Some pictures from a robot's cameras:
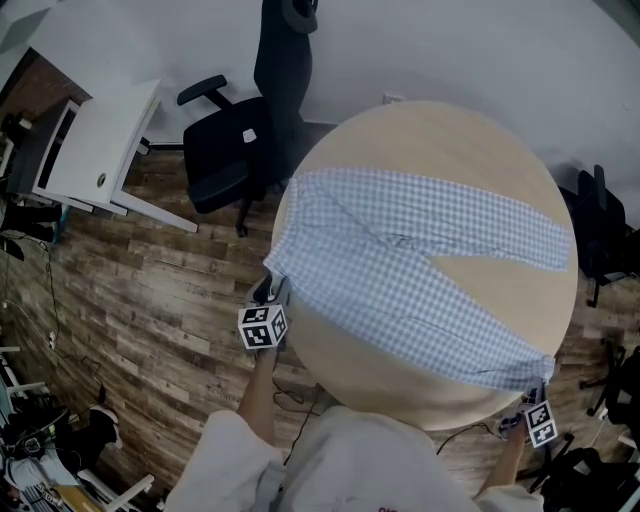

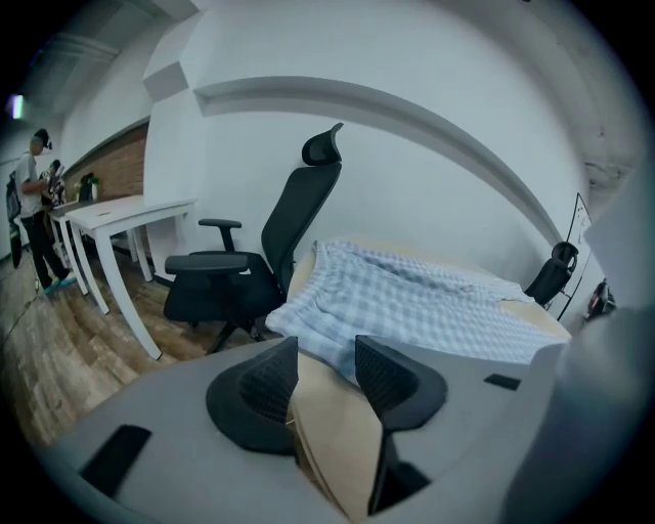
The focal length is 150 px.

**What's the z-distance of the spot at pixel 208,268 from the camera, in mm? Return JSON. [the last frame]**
{"answer_mm": 347}

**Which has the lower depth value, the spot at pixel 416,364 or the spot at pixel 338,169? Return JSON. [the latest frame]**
{"answer": "spot at pixel 416,364"}

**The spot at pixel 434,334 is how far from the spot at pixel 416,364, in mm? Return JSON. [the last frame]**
{"answer_mm": 129}

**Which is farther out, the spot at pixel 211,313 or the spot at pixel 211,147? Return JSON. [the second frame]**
{"answer": "spot at pixel 211,147"}

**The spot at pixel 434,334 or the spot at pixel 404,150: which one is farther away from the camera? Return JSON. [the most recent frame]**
{"answer": "spot at pixel 404,150"}

